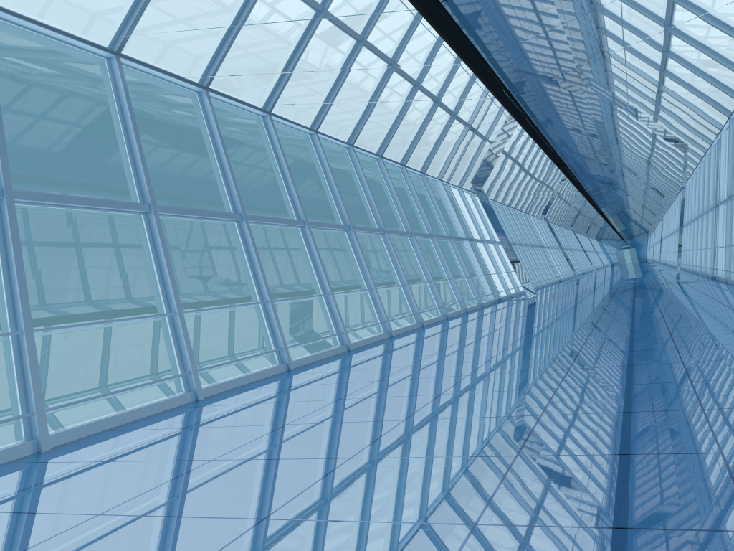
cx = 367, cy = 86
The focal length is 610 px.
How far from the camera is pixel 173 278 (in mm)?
7281

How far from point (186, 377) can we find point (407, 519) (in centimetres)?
498

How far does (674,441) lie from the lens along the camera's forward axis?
325 centimetres

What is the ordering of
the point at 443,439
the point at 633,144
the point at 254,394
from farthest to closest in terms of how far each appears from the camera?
the point at 633,144
the point at 254,394
the point at 443,439

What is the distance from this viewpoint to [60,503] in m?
3.45

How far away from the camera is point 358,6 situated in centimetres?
615

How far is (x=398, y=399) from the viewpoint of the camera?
5.38m

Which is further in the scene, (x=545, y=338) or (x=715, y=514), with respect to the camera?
(x=545, y=338)

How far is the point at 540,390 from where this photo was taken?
502cm

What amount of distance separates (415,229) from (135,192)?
81.1ft

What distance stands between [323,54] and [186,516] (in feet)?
18.1

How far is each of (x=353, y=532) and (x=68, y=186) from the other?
53606mm

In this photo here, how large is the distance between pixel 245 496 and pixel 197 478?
0.61m

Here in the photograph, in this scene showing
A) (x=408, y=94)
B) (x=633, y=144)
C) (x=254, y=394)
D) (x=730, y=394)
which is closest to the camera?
(x=730, y=394)

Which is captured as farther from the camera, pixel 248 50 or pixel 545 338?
pixel 545 338

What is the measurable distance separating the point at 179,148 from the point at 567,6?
4347 centimetres

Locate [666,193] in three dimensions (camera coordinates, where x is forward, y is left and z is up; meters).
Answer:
(35.96, -17.73, -6.34)

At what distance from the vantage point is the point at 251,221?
9.65 m

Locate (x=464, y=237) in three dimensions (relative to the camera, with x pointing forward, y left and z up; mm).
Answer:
(21862, -3499, -5431)

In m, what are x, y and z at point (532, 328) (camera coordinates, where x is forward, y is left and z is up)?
(10.25, -2.79, -4.10)

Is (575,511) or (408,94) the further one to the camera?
(408,94)

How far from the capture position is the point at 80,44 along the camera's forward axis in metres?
8.07

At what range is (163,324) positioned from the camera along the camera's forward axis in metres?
42.5
